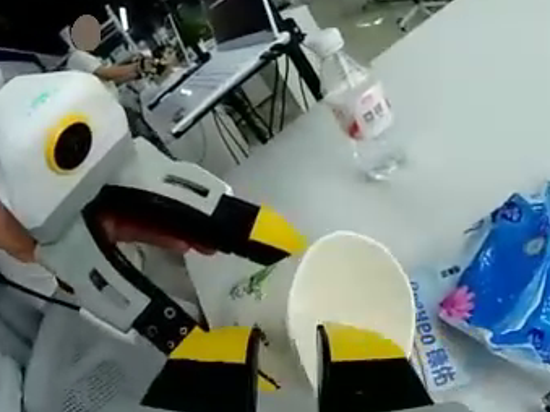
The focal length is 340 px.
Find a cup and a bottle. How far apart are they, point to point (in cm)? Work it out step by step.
Cup: at (346, 281), depth ≈ 11.9 cm
Bottle: at (356, 98), depth ≈ 32.0 cm
Gap across the image ≈ 12.2 cm
Depth gap = 32.0 - 11.9 = 20.1 cm
Total distance = √(gap across the image² + depth gap²) = √(12.2² + 20.1²) = 23.5 cm
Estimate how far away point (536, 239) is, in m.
0.191
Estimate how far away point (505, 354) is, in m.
0.141
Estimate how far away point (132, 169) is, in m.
0.174
